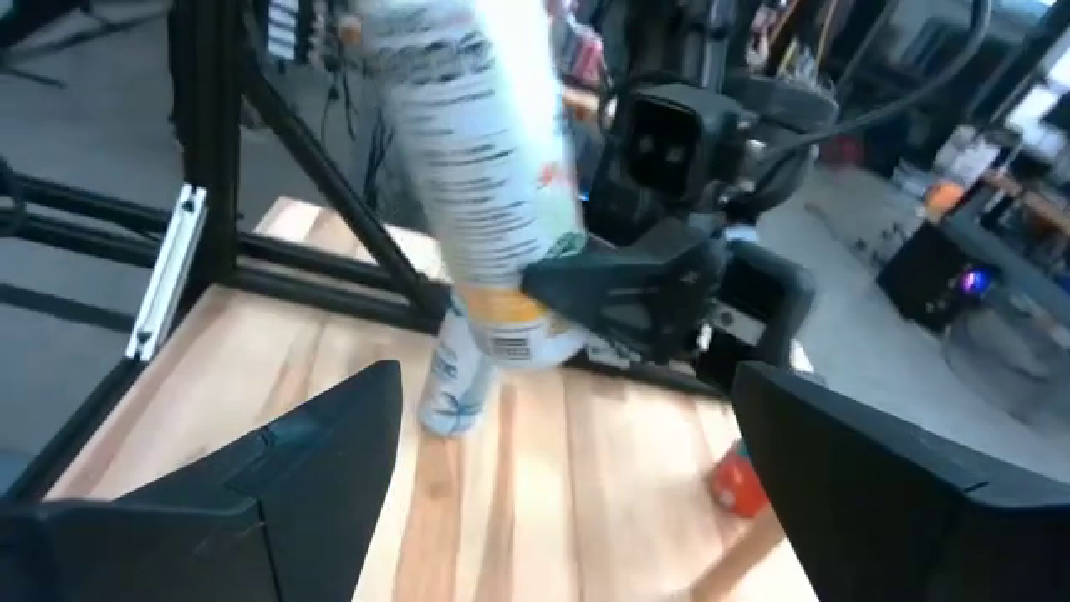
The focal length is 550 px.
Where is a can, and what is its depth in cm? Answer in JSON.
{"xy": [458, 51], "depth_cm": 15.4}
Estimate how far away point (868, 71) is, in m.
4.023
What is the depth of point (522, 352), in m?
0.215
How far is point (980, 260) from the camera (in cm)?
280.6
